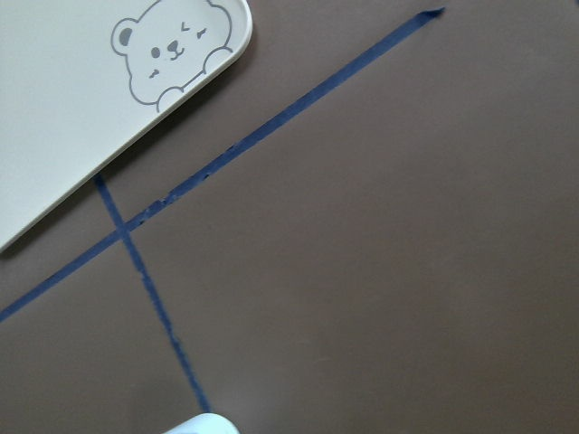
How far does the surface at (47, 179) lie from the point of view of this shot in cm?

41.0 cm

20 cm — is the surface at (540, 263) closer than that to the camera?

nope

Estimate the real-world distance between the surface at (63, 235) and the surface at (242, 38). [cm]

25.3 cm

